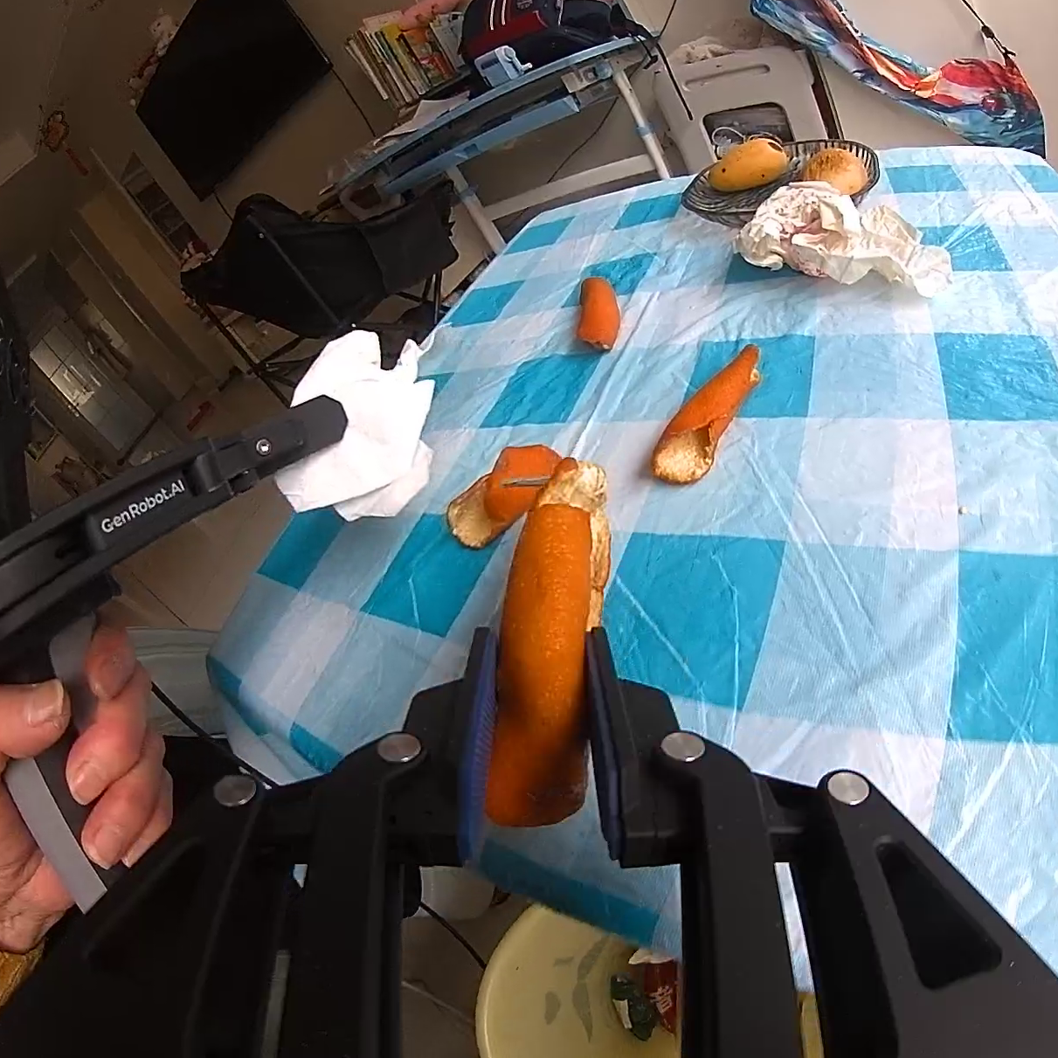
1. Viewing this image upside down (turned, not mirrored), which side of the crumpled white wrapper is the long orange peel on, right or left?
right
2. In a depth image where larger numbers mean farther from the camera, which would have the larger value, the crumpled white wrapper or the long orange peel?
the crumpled white wrapper
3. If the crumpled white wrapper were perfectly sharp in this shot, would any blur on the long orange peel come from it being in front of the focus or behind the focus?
in front of the focus
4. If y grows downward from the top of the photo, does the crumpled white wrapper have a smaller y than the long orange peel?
yes
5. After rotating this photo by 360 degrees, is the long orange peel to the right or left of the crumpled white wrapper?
left
